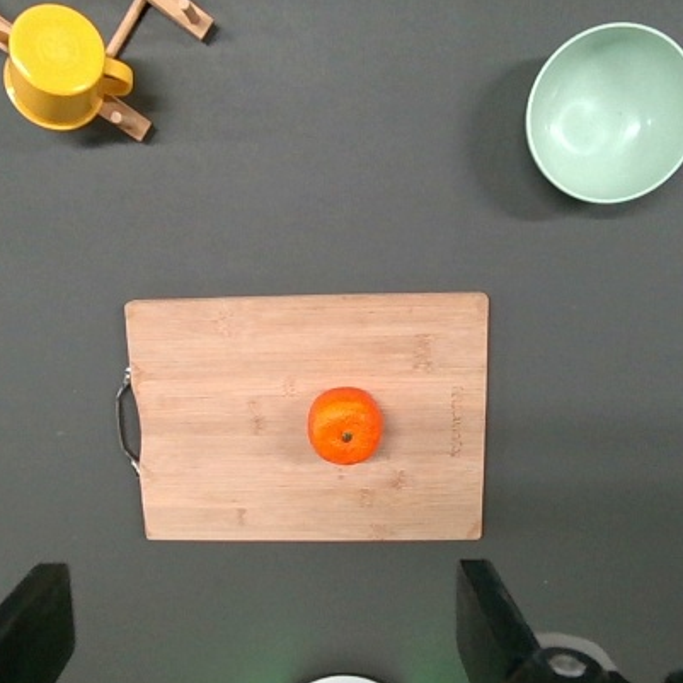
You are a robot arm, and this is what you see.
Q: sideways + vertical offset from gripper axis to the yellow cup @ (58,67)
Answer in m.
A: Move the gripper 0.172 metres left and 0.243 metres up.
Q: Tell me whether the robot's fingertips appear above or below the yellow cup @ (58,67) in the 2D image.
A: The robot's fingertips appear below the yellow cup @ (58,67) in the 2D image.
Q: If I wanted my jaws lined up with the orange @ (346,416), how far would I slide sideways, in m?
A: It's 0.042 metres right.
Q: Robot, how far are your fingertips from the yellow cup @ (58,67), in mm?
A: Close to 448 millimetres.
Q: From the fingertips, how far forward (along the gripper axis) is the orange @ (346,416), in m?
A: Approx. 0.399 metres.
